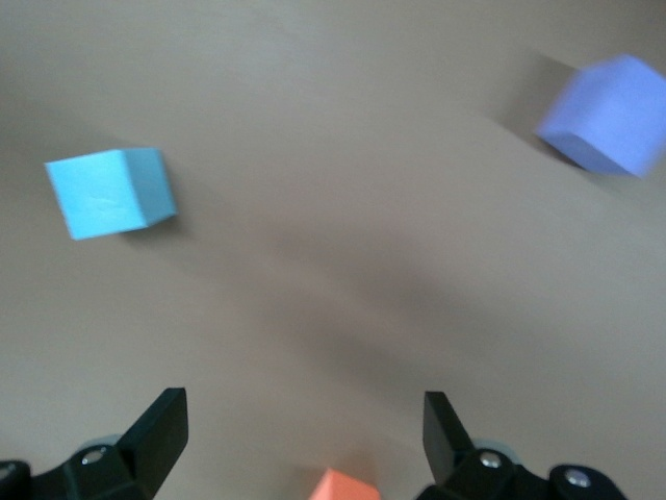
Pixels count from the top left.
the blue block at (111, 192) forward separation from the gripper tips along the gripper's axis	15.6 centimetres
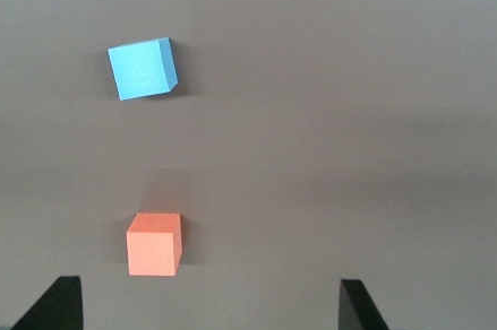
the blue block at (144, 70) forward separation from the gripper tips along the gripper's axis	35.3 centimetres
